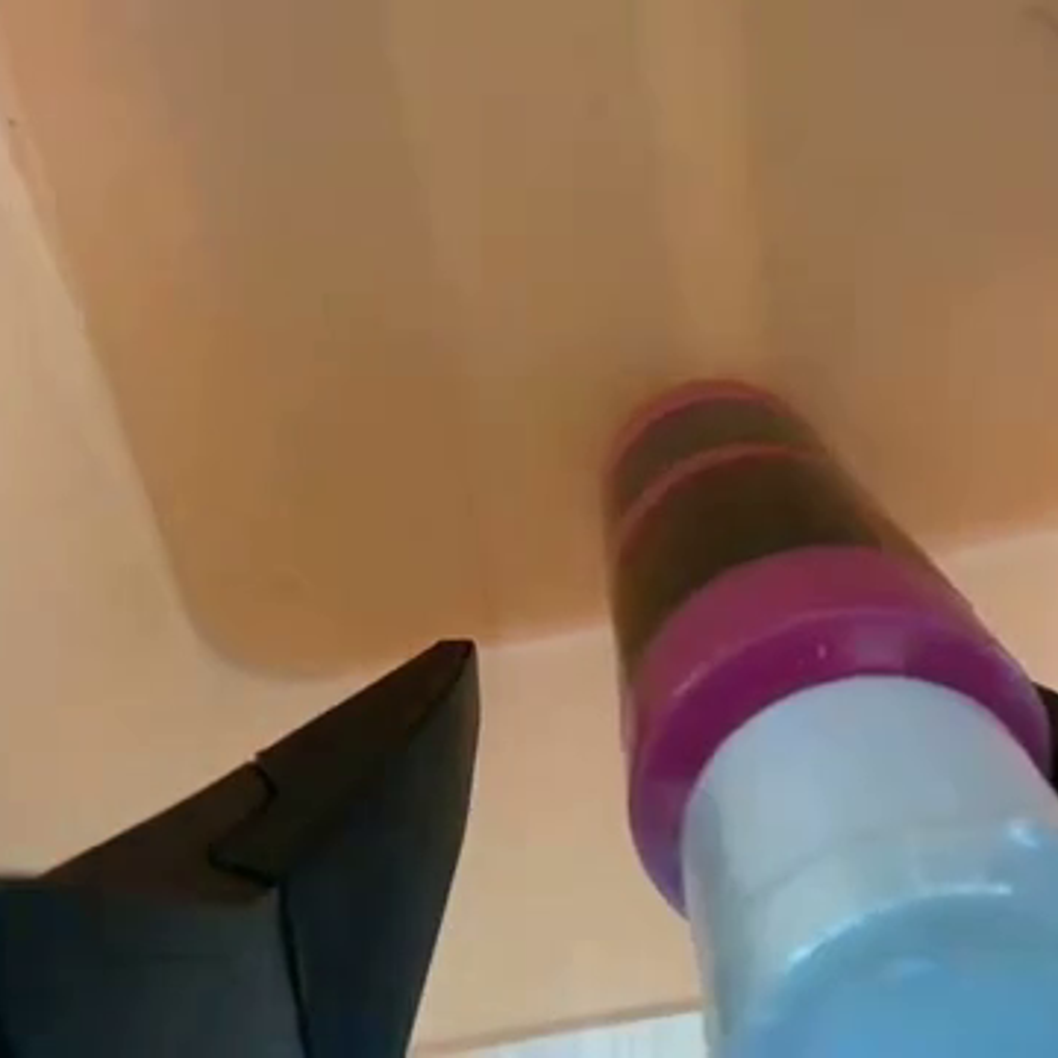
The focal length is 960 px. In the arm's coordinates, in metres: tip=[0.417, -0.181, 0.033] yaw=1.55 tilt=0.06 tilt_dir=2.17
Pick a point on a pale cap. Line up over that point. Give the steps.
Pale cap: pixel (812, 724)
Where the gripper would land: (669, 553)
Error right in the picture ≈ 0.002 m
Error up in the picture ≈ 0.017 m, ignoring height (the point only appears below the landing spot because of the viewpoint)
Picture right, in the arm's axes = (cos(yaw), sin(yaw)) = (cos(1.55), sin(1.55)) = (0.021, 1.000)
Picture up, in the arm's axes = (-sin(yaw), cos(yaw)) = (-1.000, 0.021)
Move = error right * picture right + error up * picture up = 0.002 * (0.021, 1.000) + 0.017 * (-1.000, 0.021) = (-0.017, 0.002) m
Target = tip + move = (0.417, -0.181) + (-0.017, 0.002) = (0.400, -0.179) m
Length of the move = sqrt((-0.017)^2 + 0.002^2) = 0.017 m
Lined up to begin with (within 0.02 m)? 0.017 < 0.02, so yes
